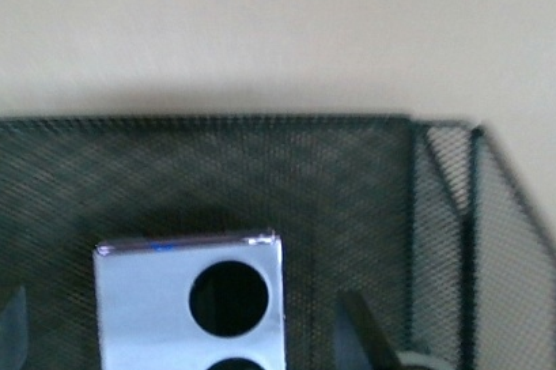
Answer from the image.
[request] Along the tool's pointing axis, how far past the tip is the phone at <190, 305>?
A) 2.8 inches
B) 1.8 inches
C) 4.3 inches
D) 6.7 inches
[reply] B) 1.8 inches
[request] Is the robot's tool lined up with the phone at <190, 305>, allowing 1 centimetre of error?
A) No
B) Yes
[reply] A) No
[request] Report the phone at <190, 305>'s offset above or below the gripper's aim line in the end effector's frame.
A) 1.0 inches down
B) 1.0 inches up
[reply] A) 1.0 inches down
